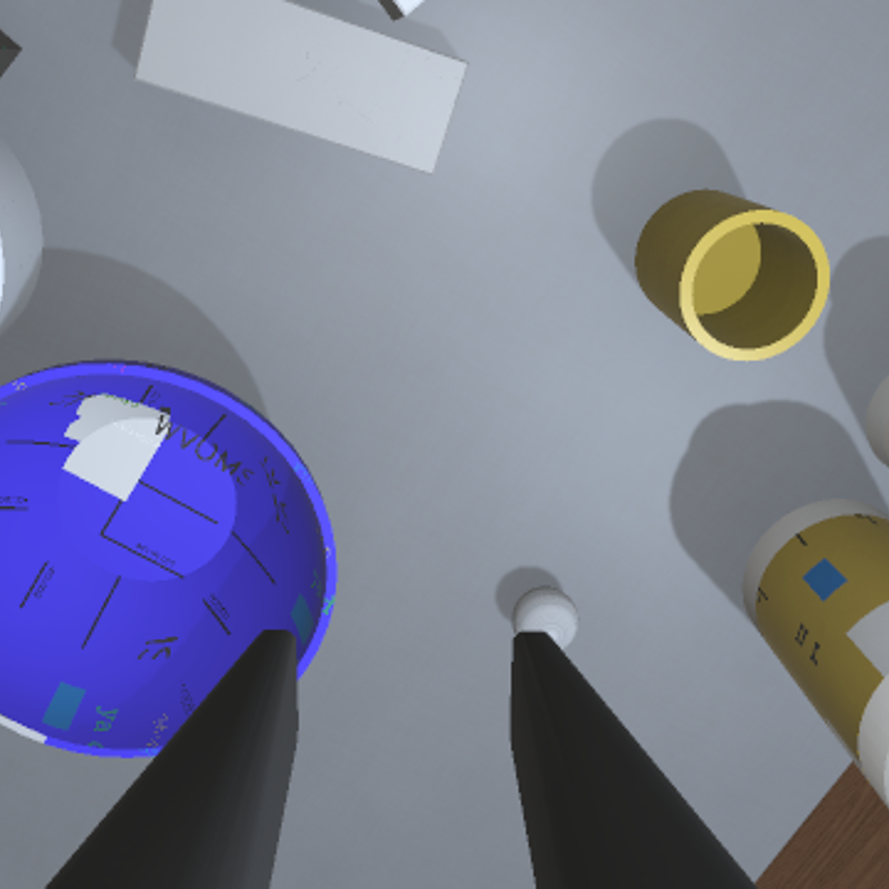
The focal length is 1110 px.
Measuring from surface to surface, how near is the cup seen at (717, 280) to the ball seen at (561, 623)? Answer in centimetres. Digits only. 10.9
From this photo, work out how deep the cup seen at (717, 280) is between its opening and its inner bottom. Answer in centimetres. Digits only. 4.7
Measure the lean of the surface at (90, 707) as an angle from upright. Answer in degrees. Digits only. 20
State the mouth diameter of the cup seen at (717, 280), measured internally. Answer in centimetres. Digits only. 3.9
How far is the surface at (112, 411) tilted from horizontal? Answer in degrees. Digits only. 46
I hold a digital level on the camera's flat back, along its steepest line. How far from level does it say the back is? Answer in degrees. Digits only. 20
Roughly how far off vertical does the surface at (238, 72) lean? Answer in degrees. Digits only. 90
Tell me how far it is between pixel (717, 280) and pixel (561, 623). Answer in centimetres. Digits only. 13.5
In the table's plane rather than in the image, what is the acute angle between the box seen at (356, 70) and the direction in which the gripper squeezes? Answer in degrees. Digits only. 17
